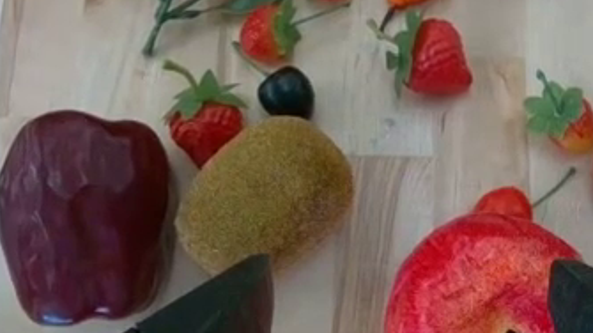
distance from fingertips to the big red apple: 84 millimeters
